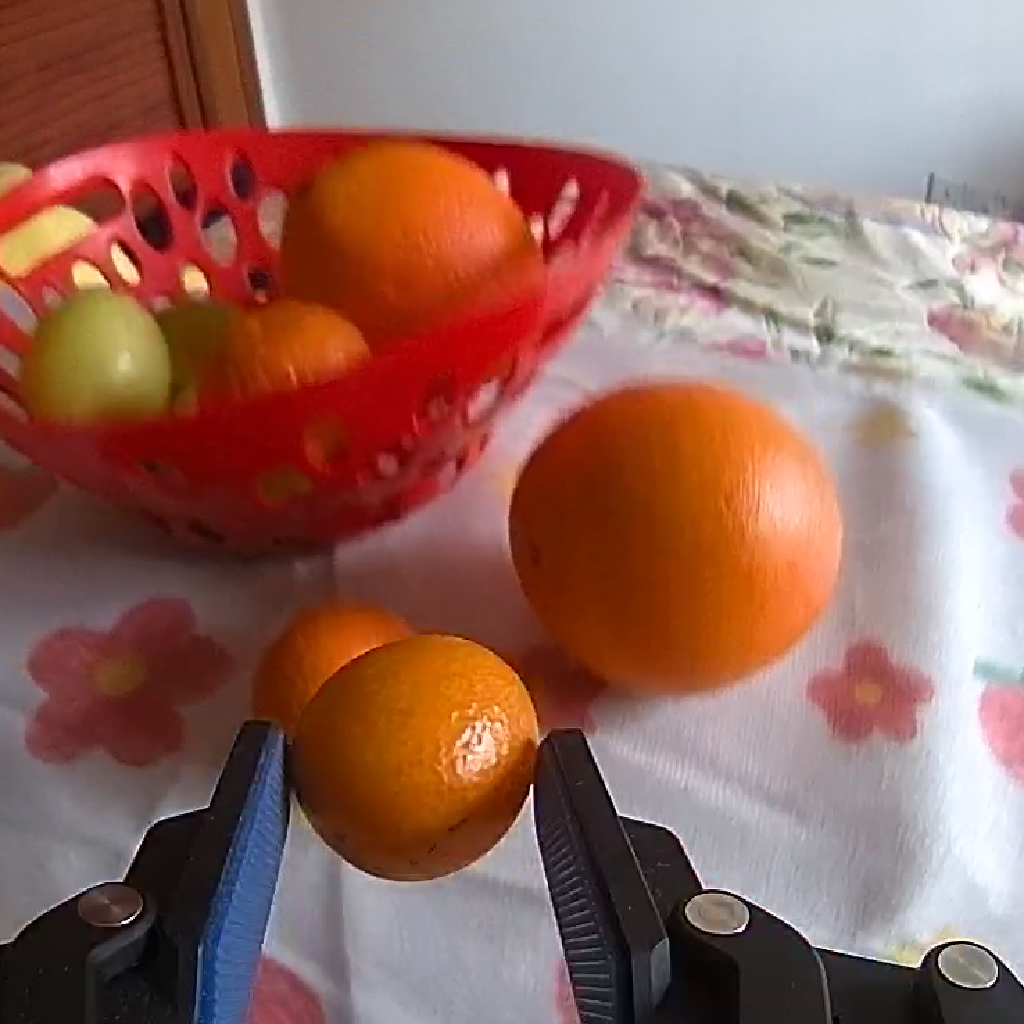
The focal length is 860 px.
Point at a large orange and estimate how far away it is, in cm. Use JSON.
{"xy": [675, 523], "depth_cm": 17.9}
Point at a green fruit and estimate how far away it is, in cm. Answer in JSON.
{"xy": [96, 360], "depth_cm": 23.9}
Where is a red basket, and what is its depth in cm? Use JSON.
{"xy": [311, 466], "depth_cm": 20.7}
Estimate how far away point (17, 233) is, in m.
0.31
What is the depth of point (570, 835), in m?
0.10
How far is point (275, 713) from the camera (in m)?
0.19
